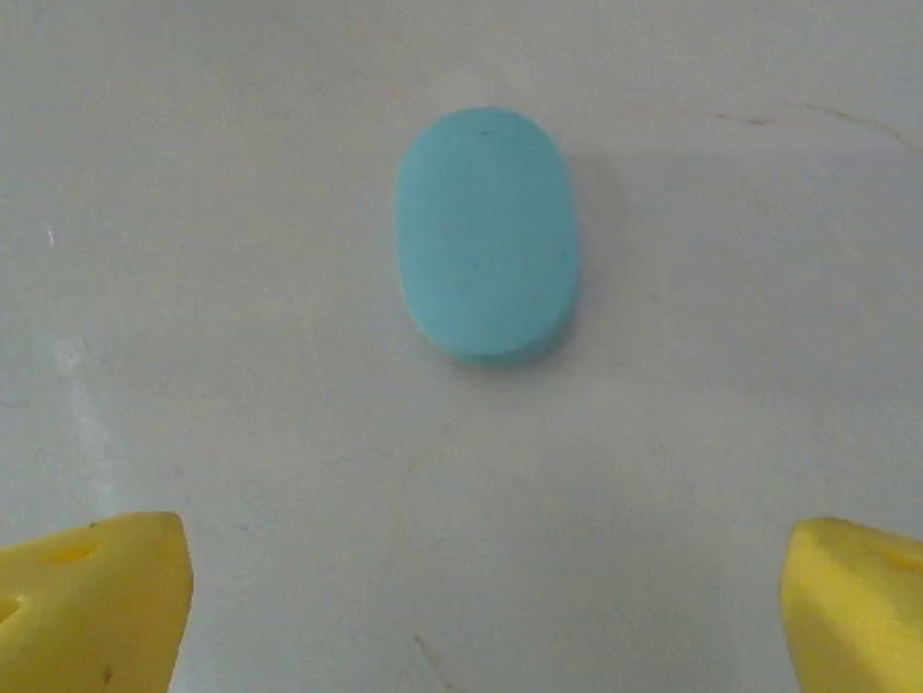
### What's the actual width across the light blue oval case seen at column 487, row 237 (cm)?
Roughly 4.0 cm.

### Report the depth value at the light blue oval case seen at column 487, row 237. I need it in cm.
I'd say 17.6 cm.

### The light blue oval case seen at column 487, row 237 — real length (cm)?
6.0 cm, roughly.

